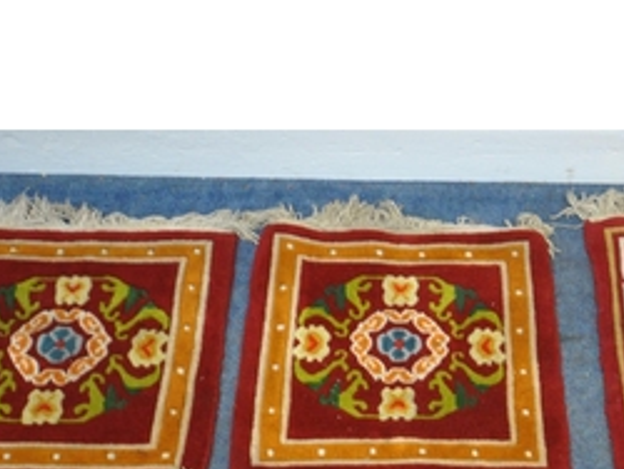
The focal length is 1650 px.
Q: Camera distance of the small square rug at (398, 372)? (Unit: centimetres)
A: 230.5 cm
